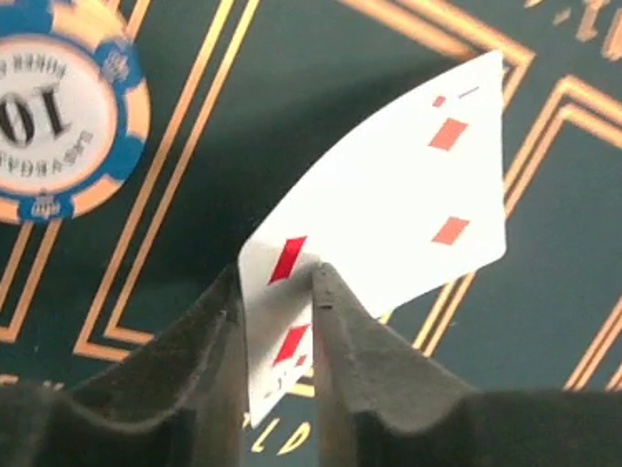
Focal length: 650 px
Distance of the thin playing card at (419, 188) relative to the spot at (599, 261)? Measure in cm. 8.0 centimeters
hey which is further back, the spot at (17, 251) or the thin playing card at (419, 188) the thin playing card at (419, 188)
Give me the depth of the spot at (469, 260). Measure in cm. 18.3 centimeters
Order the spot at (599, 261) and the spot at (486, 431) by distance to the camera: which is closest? the spot at (486, 431)
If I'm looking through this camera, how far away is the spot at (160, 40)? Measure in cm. 12.8 centimeters
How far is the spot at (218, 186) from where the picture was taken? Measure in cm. 14.8 centimeters
